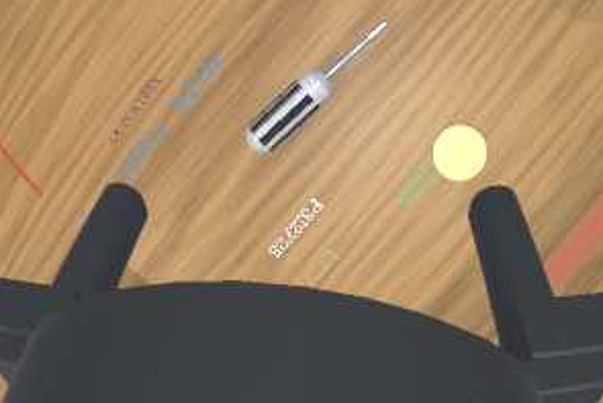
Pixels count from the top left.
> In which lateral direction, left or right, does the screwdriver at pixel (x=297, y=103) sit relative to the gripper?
Left.
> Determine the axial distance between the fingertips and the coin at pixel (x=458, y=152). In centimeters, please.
10.6 centimeters.
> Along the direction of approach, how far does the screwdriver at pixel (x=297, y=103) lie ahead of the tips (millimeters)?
107 millimeters.
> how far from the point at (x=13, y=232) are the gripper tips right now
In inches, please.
9.0 inches.
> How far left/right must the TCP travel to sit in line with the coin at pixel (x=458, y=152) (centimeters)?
Right: 5.9 centimeters.
